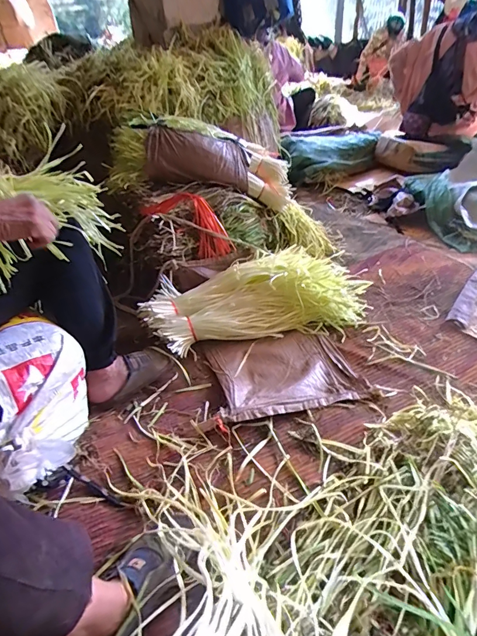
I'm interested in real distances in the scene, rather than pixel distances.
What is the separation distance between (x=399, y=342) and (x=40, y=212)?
0.892 meters

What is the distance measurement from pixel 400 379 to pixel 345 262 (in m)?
0.621

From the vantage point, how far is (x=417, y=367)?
97.7cm

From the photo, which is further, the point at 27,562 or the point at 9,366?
the point at 9,366

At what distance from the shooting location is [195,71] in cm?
153.5

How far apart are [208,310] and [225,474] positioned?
461mm

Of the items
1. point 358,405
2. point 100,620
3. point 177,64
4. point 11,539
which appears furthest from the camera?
point 177,64

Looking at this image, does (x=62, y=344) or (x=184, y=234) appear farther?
(x=184, y=234)

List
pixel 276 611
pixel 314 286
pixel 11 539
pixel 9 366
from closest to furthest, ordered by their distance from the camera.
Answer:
pixel 11 539, pixel 276 611, pixel 9 366, pixel 314 286

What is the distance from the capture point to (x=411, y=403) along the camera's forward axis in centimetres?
87.5

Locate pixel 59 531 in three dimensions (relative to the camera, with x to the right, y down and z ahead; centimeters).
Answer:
(-21.5, 25.7, 46.9)

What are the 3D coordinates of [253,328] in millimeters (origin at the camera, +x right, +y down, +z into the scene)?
(41, 28, 1075)

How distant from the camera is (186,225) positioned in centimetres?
119.4

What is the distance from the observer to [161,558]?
22.80 inches

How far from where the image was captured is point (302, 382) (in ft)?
3.058

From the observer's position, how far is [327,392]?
2.997ft

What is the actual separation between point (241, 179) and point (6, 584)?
119.5 cm

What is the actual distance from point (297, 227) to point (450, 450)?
0.909 meters

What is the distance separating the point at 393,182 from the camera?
1.905 m

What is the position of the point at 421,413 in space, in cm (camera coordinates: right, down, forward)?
(38.5, 20.2, 82.0)

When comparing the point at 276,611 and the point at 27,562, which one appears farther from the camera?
the point at 276,611

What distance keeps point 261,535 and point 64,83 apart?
1620 millimetres

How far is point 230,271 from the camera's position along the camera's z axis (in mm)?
1171
